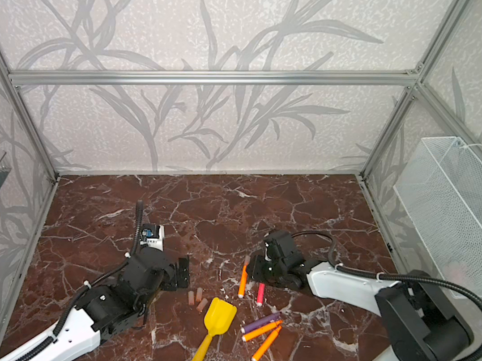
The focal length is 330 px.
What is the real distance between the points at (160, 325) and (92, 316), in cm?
39.3
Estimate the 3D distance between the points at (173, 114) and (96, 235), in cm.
47.1
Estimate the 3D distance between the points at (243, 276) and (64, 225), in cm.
60.6
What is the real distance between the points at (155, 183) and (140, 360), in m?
0.61
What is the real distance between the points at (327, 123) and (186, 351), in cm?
85.4
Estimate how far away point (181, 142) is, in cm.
117.7
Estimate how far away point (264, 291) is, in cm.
93.5
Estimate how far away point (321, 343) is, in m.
0.85
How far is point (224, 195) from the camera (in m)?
1.18
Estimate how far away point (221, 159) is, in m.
1.24
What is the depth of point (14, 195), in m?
1.04
